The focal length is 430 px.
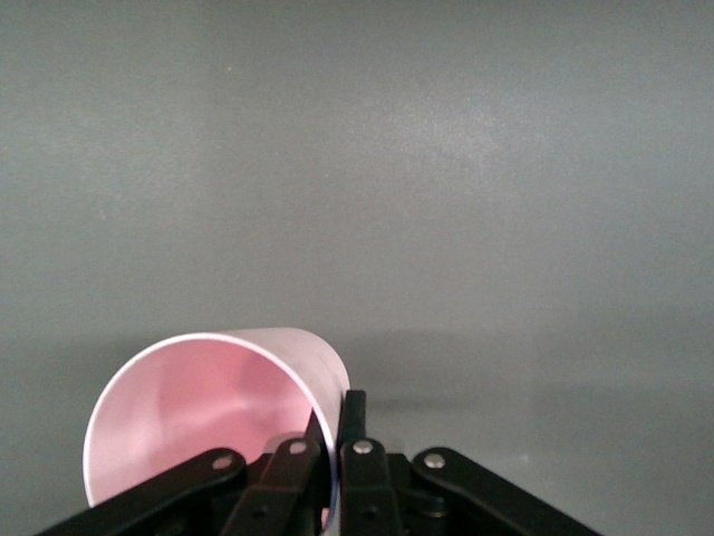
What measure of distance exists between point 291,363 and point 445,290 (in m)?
0.157

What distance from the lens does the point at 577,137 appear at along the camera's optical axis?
266 mm

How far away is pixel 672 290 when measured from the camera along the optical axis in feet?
0.903

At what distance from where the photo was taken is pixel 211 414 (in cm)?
18.2

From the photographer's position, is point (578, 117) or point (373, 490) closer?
point (373, 490)

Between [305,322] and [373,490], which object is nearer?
[373,490]

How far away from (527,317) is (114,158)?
271mm

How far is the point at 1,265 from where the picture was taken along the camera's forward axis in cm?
25.7

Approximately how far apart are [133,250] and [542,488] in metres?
0.301

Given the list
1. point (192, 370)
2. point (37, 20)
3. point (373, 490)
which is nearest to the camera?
point (373, 490)

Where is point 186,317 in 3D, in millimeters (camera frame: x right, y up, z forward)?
(-106, -29, 264)

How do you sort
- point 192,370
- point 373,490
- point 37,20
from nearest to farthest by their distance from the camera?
point 373,490 → point 192,370 → point 37,20

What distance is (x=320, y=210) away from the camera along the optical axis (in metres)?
0.262

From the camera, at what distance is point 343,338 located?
0.268 meters

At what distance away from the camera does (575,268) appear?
271 mm

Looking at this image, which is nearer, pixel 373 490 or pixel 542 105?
pixel 373 490

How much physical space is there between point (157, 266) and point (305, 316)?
94mm

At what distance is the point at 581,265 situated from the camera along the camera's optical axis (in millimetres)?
272

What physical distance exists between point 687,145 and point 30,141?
15.82 inches

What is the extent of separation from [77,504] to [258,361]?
0.179 meters

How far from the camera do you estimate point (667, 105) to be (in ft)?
0.876

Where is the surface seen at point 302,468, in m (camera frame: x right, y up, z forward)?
(-0.015, -0.051, 0.111)

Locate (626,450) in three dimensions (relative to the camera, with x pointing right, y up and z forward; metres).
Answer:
(0.175, -0.119, 0.281)
